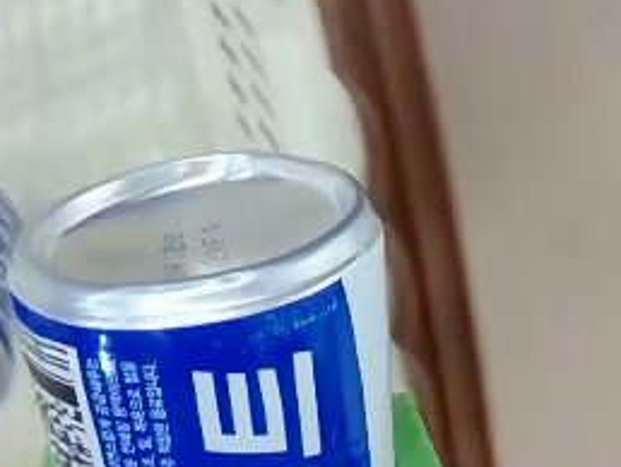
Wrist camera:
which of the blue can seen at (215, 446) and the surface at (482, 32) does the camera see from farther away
The surface at (482, 32)

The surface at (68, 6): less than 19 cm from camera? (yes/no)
No

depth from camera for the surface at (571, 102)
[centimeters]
40 cm

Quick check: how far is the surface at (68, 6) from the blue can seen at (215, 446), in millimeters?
248 mm

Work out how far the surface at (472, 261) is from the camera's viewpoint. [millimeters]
401 mm

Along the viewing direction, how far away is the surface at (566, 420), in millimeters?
450 mm

